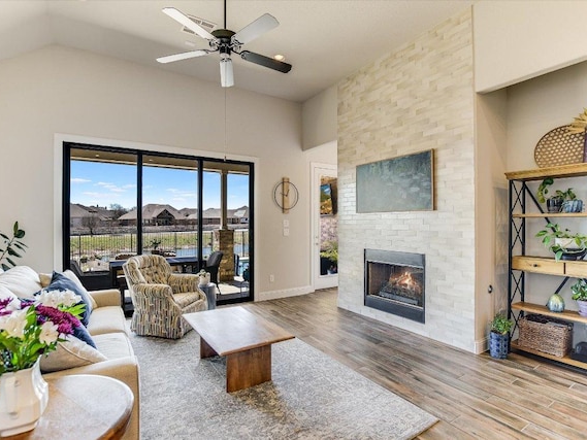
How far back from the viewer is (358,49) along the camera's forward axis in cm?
424

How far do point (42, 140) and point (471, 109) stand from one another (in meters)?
5.05

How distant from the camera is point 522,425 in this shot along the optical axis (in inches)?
86.7

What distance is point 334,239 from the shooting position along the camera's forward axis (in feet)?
22.8

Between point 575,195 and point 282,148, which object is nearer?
point 575,195

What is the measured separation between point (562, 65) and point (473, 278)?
206 cm

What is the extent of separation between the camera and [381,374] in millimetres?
2898

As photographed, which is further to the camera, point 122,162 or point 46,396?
point 122,162

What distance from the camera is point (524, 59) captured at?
3024mm

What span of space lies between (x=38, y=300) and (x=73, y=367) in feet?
1.75

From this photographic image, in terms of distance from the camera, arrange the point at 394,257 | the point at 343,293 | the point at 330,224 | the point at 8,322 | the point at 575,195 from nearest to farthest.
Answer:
the point at 8,322, the point at 575,195, the point at 394,257, the point at 343,293, the point at 330,224

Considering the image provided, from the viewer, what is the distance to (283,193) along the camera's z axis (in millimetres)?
5932

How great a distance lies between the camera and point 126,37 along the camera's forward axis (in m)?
3.94

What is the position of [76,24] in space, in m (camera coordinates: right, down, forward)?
(-2.45, -2.22, 3.65)

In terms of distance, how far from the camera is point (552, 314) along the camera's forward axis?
309 centimetres

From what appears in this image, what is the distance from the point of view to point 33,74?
398 cm

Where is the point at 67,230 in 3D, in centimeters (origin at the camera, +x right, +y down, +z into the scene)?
(-300, 14, 427)

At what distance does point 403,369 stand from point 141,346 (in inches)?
106

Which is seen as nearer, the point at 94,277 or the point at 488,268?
the point at 488,268

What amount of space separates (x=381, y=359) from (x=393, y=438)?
3.99 ft

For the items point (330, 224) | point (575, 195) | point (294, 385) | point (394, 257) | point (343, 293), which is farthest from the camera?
point (330, 224)

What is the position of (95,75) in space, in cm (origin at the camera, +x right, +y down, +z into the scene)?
(-267, -195, 436)

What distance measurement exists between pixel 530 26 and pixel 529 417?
325 cm
